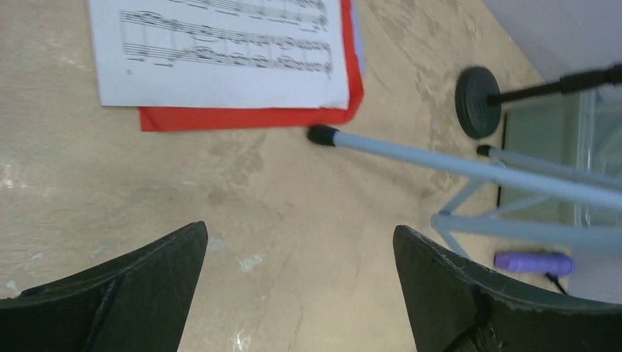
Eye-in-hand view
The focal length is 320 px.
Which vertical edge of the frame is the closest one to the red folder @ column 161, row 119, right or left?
left
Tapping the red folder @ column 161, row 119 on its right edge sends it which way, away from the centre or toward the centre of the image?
away from the centre
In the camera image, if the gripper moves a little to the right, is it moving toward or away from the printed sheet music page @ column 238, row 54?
away from
